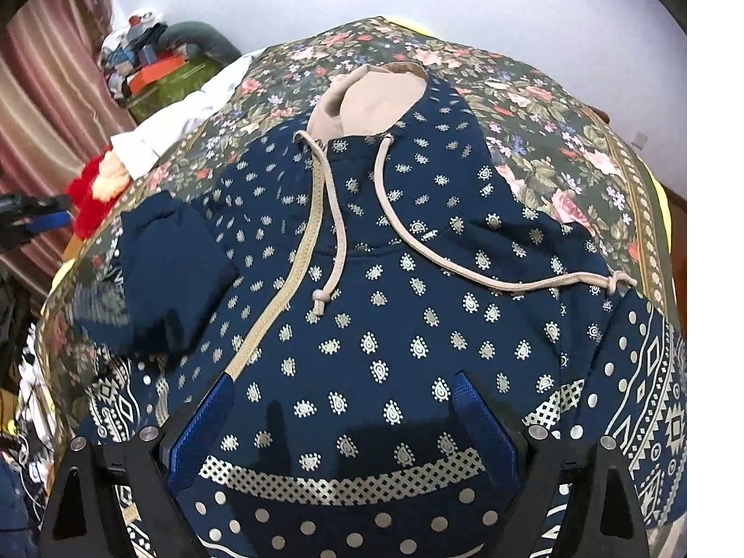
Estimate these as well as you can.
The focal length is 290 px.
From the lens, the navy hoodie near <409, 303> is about 6.6 inches away.
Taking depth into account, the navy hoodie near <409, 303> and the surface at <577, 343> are 4.3 inches apart.
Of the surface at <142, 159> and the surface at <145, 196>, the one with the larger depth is the surface at <142, 159>.
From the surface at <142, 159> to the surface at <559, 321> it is 27.0 inches.
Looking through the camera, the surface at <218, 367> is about 7.1 inches away.
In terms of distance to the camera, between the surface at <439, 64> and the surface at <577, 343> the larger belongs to the surface at <439, 64>.
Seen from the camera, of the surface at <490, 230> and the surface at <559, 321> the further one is the surface at <490, 230>.
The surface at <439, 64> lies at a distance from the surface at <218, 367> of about 22.6 inches.
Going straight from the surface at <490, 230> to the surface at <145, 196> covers 17.4 inches.
